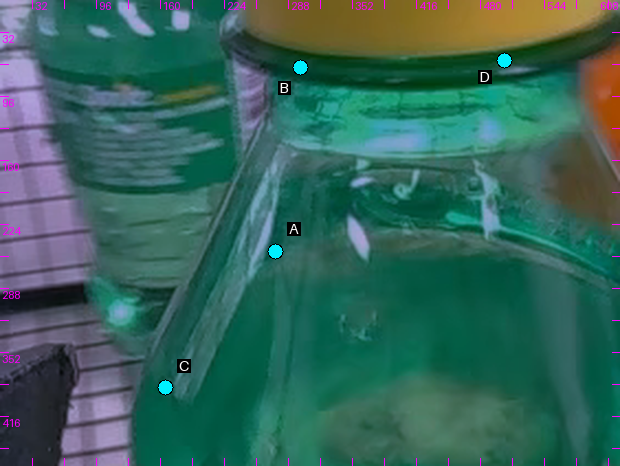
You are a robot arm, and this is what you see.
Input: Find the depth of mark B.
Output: 71mm
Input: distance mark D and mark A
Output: 26mm
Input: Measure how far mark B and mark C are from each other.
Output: 37mm
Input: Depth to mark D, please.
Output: 68mm
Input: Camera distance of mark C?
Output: 88mm
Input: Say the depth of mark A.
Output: 80mm
